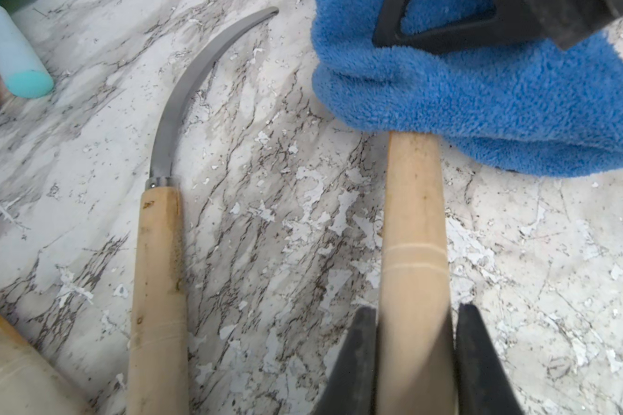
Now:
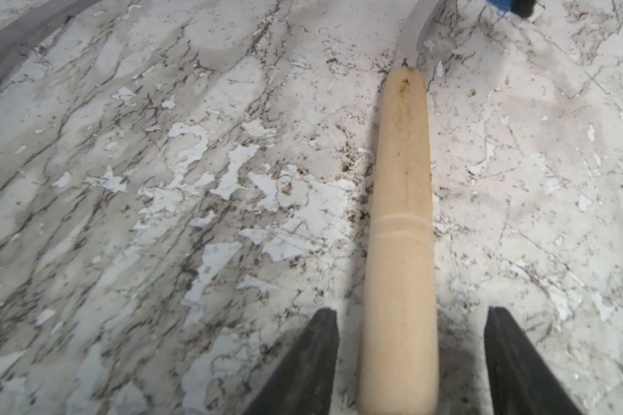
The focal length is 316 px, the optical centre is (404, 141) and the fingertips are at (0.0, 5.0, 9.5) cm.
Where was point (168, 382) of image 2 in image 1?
[316, 358]
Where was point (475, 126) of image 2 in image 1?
[530, 188]
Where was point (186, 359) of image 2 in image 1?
[324, 346]
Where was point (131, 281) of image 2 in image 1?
[287, 289]
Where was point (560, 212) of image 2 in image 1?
[593, 277]
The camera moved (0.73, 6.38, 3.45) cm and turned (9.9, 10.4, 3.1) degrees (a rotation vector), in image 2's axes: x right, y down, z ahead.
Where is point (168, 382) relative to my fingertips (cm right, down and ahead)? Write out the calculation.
Same point in image 1: (316, 358)
Lens distortion: small, but non-square pixels can throw off triangulation
Depth ≈ 9.8 cm
Right of the camera ≈ -7.4 cm
Down from the camera ≈ 7.0 cm
From the fingertips = (right, down, depth) - fingertips = (-7.4, 7.0, 9.8) - (0.0, 5.0, 9.5) = (-7.4, 2.0, 0.3) cm
Between the fingers? no
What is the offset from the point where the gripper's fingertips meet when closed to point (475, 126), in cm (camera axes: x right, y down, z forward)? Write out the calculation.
Same point in image 1: (530, 188)
Lens distortion: small
With the camera's turn undone = (530, 188) rotated by (-9.9, -10.4, -3.1) degrees = (475, 236)
Shift in y = 236 - 126 = 110 px
Pixels from centre = 236 - 141 = 95 px
Depth = (focal length * move down - pixels from centre * move ahead) / shift = (316 * 6.38 - 95 * 3.45) / 110 = (2016.08 - 327.75) / 110 = 1688.33 / 110 = 15.3 cm
Right of the camera = (x - centre x) * depth / focal length = (475 - 404) * 15.3 / 316 = 3.4 cm
Down from the camera = (y - centre y) * depth / focal length = (126 - 141) * 15.3 / 316 = -0.7 cm
From the fingertips = (right, down, depth) - fingertips = (3.4, -0.7, 15.3) - (0.0, 5.0, 9.5) = (3.4, -5.7, 5.8) cm
Between the fingers? no
